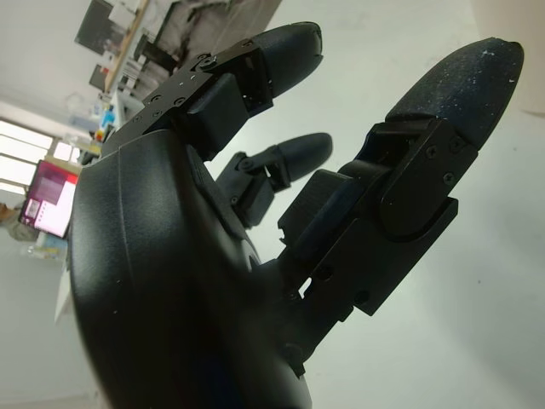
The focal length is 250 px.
the spot at pixel (141, 72) range from camera: 256.7 centimeters
depth of the spot at pixel (85, 51): 256.3 centimeters
distance camera to the spot at pixel (441, 315): 17.0 centimeters
depth at the spot at pixel (262, 140): 36.0 centimeters
